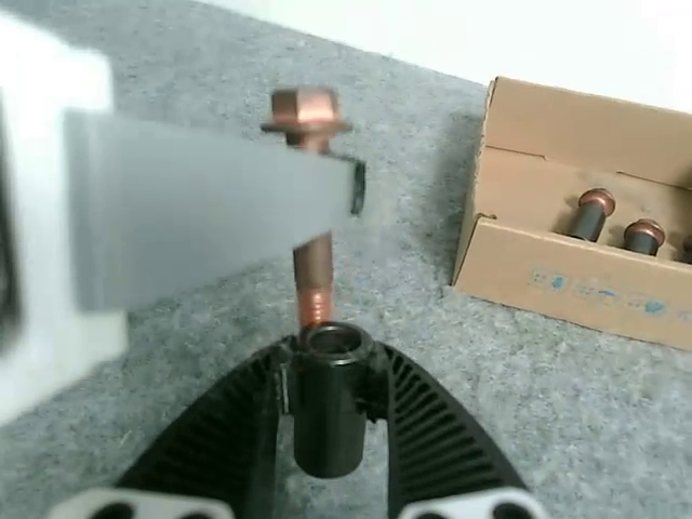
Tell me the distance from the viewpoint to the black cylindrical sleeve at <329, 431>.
117 millimetres
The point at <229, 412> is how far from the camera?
96 millimetres
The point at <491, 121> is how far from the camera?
342 millimetres
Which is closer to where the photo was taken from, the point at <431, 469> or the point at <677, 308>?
The point at <431, 469>
